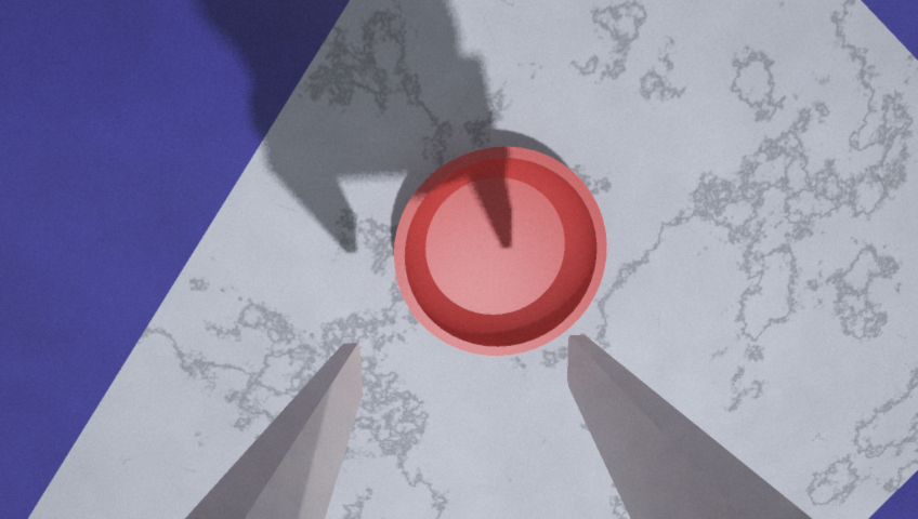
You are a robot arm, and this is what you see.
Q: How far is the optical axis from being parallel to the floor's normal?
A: around 14°
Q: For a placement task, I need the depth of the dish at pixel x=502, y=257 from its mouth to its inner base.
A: around 0.7 inches
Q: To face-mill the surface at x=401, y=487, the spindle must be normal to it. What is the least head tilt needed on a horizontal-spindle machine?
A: around 90°
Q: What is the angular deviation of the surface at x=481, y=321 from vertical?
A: around 38°
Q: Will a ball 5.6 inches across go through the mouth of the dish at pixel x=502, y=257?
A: no
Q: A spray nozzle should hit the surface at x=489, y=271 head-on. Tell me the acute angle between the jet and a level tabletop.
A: around 90°
